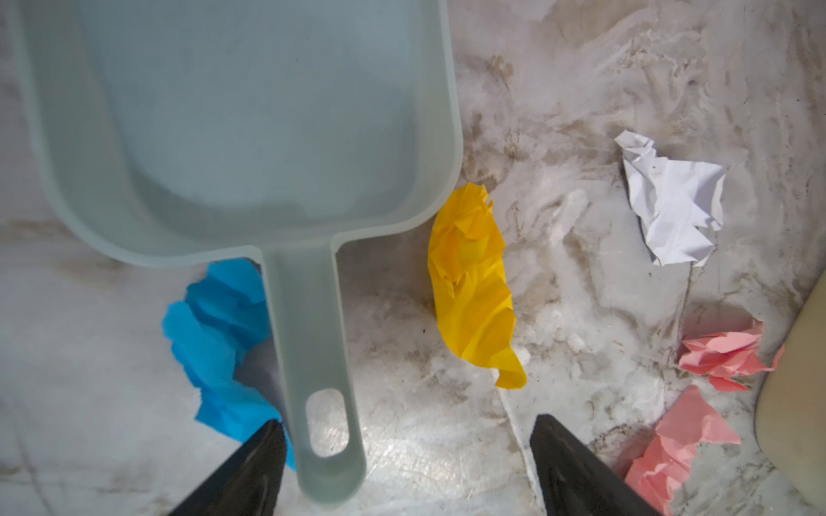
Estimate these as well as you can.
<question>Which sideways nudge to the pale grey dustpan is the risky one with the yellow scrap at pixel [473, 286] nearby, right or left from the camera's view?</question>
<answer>Right</answer>
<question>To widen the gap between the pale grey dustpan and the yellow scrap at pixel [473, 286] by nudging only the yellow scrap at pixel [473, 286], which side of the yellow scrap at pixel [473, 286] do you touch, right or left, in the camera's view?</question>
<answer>Left</answer>
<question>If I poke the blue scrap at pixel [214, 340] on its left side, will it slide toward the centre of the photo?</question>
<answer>Yes</answer>
